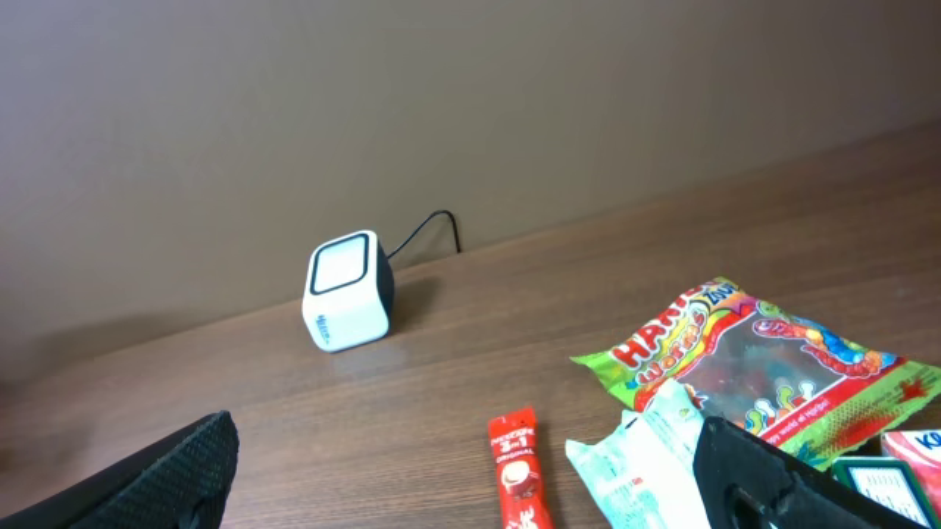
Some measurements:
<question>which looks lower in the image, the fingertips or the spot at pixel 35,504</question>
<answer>the spot at pixel 35,504</answer>
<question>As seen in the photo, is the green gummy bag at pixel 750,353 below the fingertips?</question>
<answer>no</answer>
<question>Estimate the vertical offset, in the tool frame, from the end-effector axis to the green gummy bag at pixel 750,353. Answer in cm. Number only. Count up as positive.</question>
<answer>-9.8</answer>
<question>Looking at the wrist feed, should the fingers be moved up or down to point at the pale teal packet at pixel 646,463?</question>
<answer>down</answer>
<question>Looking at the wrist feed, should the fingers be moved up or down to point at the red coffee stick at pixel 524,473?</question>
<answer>down</answer>
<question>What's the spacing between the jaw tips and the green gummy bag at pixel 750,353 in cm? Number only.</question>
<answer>26.0</answer>
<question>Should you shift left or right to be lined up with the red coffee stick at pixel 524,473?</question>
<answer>right</answer>
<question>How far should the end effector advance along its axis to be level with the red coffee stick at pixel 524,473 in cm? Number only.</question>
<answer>13.5</answer>
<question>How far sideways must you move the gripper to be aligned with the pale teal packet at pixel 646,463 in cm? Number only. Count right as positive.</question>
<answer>+9.4</answer>
